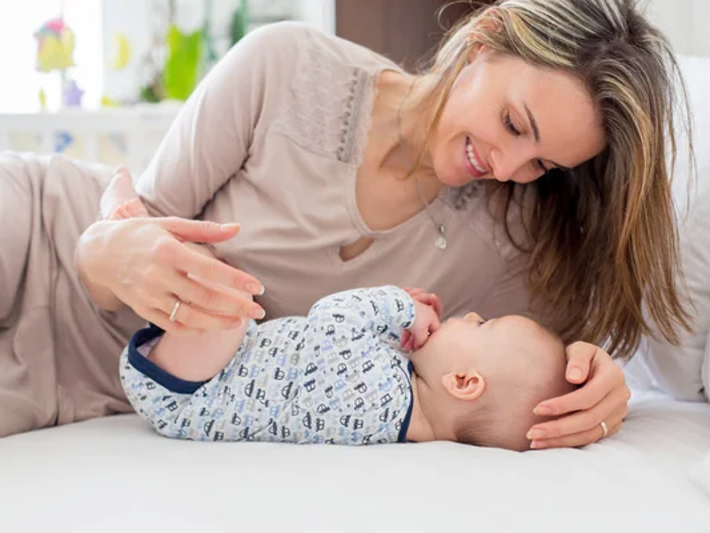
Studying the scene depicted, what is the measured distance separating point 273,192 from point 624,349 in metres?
0.64

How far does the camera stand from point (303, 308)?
1.59 m

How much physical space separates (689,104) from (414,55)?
1406 millimetres

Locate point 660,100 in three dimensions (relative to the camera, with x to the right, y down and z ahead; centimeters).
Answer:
(47, -25, 139)

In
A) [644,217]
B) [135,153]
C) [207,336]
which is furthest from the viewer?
[135,153]

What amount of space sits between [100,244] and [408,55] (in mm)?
1703

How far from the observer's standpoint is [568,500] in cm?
94

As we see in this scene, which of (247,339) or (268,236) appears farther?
(268,236)

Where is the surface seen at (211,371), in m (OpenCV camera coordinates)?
(-0.19, 0.14, 1.21)

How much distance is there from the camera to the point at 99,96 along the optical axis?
3.08 m

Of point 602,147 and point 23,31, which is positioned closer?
point 602,147

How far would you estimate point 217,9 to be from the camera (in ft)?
10.1

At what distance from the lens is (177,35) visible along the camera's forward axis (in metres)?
3.04

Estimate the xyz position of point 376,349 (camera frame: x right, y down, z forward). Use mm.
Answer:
(29, 115, 1250)

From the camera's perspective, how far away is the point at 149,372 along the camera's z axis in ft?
3.95

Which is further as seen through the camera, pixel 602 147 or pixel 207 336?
pixel 602 147

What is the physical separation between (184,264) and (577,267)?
802 mm

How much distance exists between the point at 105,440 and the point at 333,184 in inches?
23.4

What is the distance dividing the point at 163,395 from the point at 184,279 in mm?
207

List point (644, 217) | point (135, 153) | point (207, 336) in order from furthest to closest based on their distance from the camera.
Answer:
1. point (135, 153)
2. point (644, 217)
3. point (207, 336)

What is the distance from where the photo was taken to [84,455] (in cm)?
113

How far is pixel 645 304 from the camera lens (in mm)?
1458

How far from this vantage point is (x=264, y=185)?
5.09 feet
